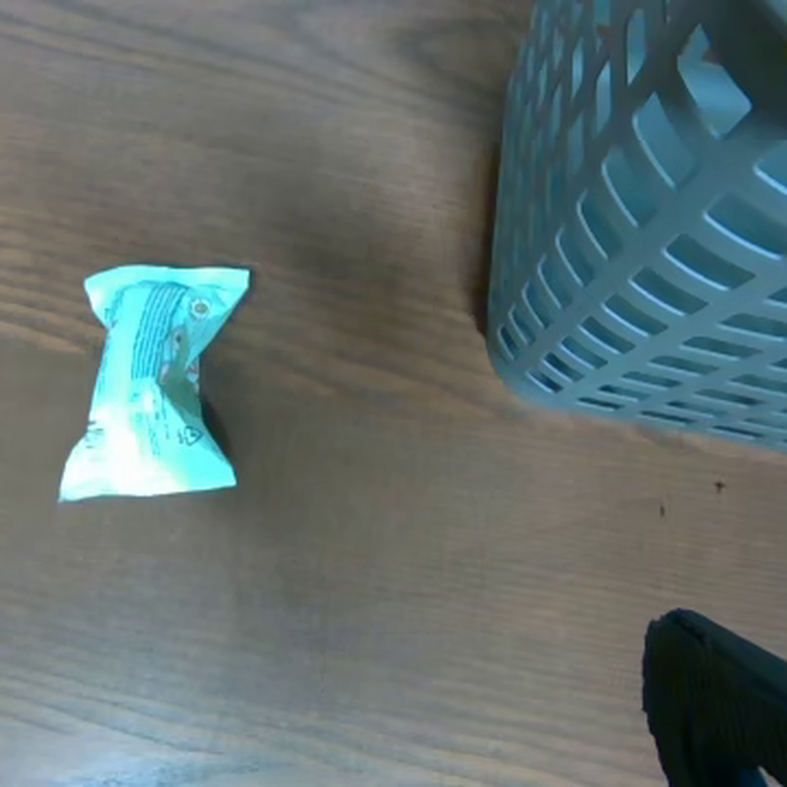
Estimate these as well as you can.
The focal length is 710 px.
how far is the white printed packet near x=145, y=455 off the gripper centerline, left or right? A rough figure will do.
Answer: Left: 3 inches
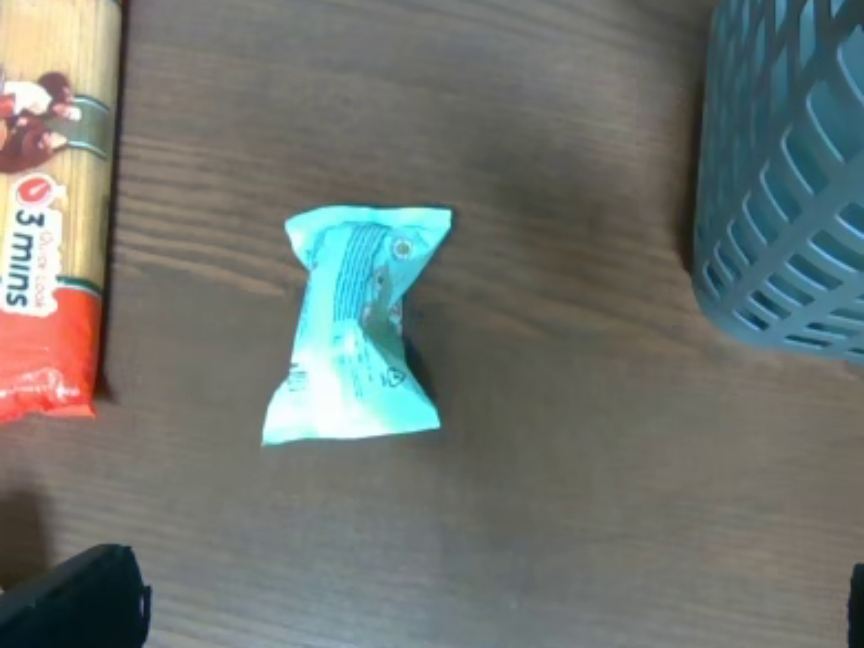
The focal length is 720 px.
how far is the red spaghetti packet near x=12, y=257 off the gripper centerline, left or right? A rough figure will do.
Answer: Left: 9 inches
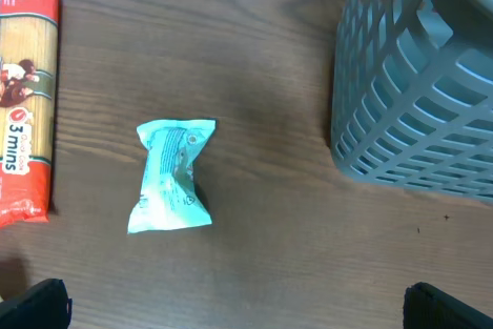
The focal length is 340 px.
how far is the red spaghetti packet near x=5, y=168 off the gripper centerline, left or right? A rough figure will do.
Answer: Left: 9 inches
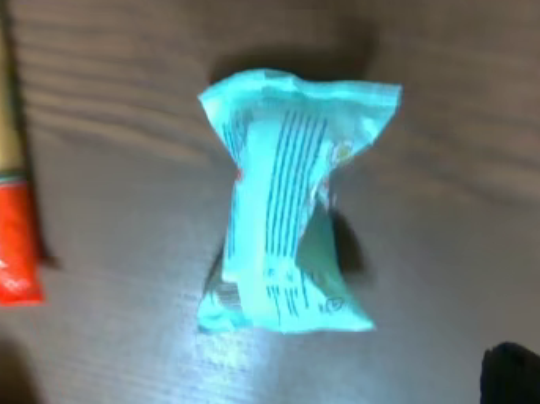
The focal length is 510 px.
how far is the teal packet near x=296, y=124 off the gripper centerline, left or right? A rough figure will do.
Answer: Right: 1 inch
